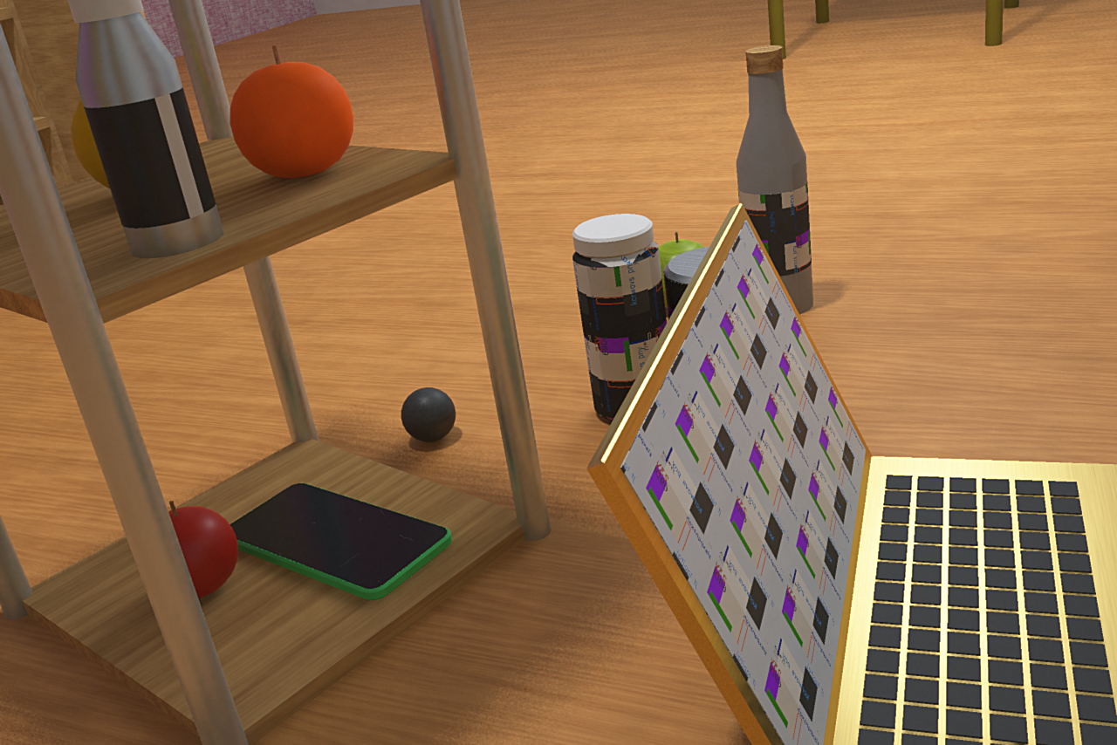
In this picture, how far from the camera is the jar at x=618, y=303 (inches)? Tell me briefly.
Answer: 31.4 inches from the camera.
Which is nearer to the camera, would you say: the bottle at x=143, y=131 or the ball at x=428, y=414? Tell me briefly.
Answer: Looks like the bottle.
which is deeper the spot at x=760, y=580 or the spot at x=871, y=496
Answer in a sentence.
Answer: The farther one is the spot at x=871, y=496.
